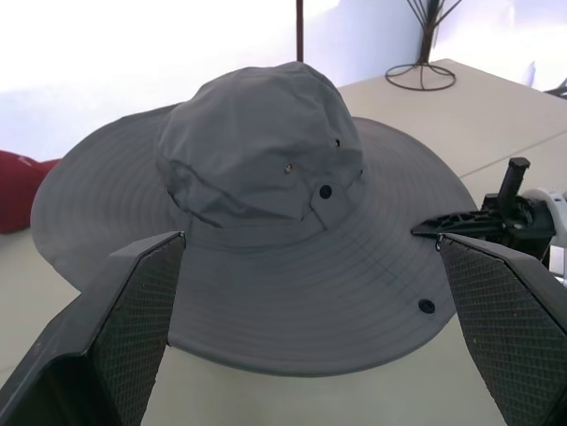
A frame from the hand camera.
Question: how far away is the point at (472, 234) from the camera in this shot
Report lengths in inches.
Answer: The point at (472, 234) sits about 11.1 in away.

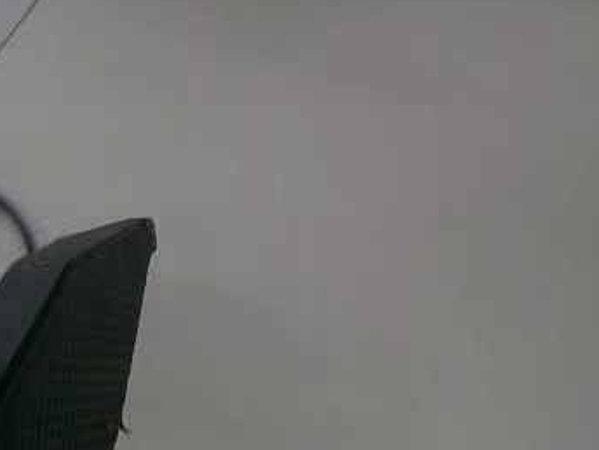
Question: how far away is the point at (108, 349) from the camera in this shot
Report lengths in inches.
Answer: The point at (108, 349) sits about 3.3 in away.

